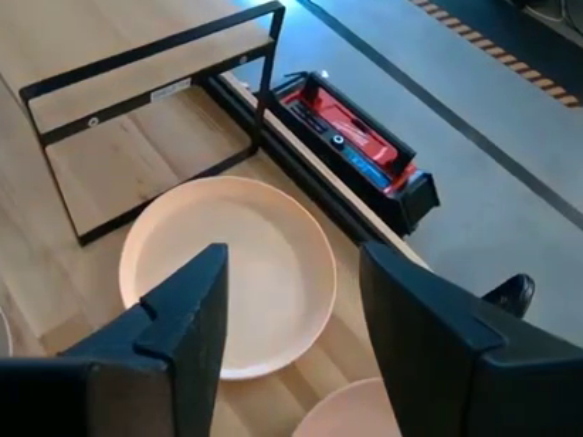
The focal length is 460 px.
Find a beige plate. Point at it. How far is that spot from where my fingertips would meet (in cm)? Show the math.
Where the fingertips would meet: at (298, 261), depth ≈ 10.9 cm
Beige plate: at (231, 210), depth ≈ 45.1 cm
Ahead = object depth − fingertip depth = 45.1 − 10.9 = 34.2 cm
Right of the fingertips ≈ -3.2 cm
Down from the fingertips ≈ 0.8 cm
Straight-line distance = √(ahead² + right² + down²) = √(34.2² + (-3.2)² + 0.8²) = 34.4 cm
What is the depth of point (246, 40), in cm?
37.3
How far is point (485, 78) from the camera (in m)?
2.054
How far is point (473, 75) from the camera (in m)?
2.054
